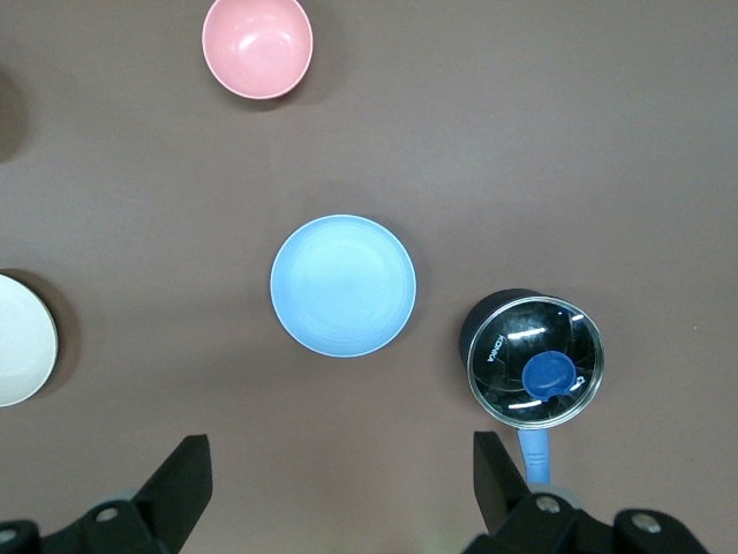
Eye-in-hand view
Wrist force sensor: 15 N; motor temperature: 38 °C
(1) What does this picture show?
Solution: It shows a few dishes and a lidded pot on a plain greyish-brown surface, with a black gripper at the bottom edge.
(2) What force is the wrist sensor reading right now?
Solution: 15 N
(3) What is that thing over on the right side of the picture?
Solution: It is a dark pot with a clear lid and a blue handle.
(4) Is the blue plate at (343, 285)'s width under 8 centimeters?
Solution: No
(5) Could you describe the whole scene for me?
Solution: A pink bowl, a light blue round dish, a white round dish and a dark pot with a glass lid are spread out on a plain greyish-brown surface. The pot has a blue handle and a blue lid knob, and the white dish is cut off by the left edge. Two black gripper fingers reach in from the bottom of the view.
